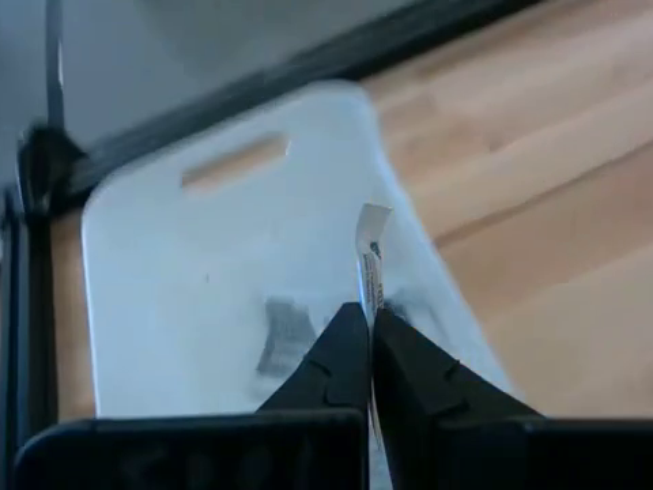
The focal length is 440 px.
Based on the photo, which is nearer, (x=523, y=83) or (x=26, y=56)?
(x=523, y=83)

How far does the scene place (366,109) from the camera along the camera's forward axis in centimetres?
19.7

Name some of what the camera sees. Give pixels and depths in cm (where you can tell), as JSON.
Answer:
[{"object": "small packet", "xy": [373, 252]}, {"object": "white tray", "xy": [207, 259], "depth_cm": 25.6}]

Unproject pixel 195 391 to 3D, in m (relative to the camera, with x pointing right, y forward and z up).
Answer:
(-0.067, 0.225, -0.075)

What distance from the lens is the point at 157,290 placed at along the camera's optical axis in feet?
0.754

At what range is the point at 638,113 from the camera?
25.1cm

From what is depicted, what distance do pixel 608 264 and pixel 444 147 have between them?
11.1cm

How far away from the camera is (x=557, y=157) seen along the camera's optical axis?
249mm

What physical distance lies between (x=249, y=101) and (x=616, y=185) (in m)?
0.230

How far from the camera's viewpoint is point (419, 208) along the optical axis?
254 millimetres

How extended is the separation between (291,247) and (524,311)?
0.420ft

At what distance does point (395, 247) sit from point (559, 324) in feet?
0.290

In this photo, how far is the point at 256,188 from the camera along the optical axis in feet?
0.757

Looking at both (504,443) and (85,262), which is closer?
(504,443)

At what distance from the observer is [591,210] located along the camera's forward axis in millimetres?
231

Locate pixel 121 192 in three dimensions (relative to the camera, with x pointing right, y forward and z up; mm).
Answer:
(-93, 201, 24)

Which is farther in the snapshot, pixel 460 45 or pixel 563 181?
pixel 460 45

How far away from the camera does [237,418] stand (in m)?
0.037
